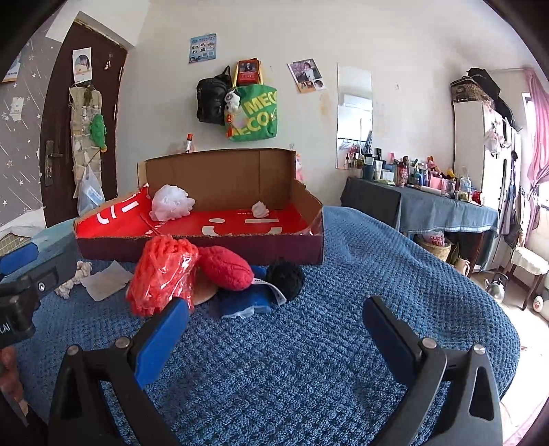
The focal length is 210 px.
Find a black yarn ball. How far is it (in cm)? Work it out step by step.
Pixel: (287, 276)
Endpoints: (271, 263), (301, 290)
Size in the image = √((301 - 271)² + (290 - 263)²) = 40 px
Physical size ≈ 3.7 cm
Depth = focal length · physical size / size in the image = 210 · 3.7 / 40 = 19.4 cm
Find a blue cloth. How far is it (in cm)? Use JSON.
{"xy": [300, 374], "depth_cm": 11.1}
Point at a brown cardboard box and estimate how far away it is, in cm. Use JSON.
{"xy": [225, 182], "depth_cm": 45.1}
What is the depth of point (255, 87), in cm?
107.1
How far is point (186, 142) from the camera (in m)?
1.238
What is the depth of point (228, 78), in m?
1.092
